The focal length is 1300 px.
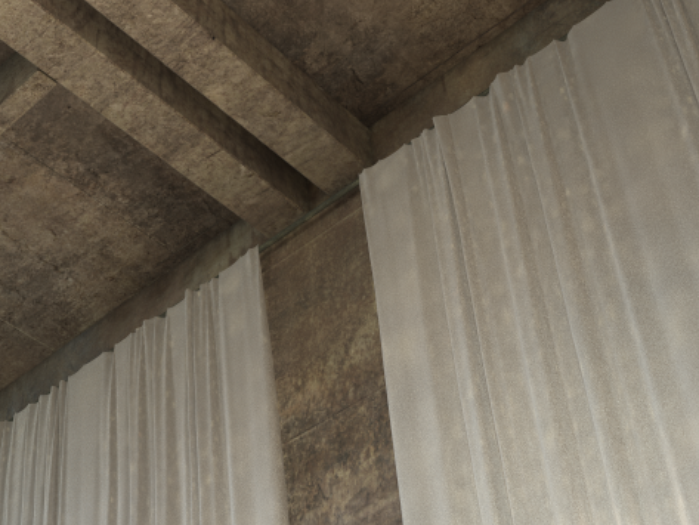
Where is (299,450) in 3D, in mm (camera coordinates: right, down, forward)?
(-365, 1391, 9612)

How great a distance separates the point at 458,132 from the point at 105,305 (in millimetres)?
4139

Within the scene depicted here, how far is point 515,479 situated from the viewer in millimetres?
7924

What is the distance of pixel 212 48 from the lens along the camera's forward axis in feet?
31.8

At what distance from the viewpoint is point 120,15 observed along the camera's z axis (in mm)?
9425

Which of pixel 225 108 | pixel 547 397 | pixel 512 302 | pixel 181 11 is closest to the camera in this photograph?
pixel 547 397

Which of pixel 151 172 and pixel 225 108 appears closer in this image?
pixel 225 108

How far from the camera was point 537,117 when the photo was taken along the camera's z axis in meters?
9.46

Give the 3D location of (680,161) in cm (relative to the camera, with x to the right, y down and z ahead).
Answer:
(201, -59, 843)

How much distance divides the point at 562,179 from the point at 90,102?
3550 millimetres

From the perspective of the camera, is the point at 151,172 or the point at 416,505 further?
the point at 151,172

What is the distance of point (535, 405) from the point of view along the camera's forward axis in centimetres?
809

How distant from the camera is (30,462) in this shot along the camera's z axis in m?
11.7

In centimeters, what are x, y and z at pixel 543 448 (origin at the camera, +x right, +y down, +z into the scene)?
(115, 112, 789)

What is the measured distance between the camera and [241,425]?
994cm

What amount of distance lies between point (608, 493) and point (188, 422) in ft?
13.0

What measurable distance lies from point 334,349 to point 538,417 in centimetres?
230

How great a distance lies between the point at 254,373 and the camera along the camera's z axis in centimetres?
1016

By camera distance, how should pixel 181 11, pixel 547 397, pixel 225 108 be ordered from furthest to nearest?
pixel 225 108 → pixel 181 11 → pixel 547 397

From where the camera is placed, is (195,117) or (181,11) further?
(195,117)

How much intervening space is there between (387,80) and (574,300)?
10.4 ft

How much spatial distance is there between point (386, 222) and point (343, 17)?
5.34 ft

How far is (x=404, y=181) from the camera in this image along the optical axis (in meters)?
10.1
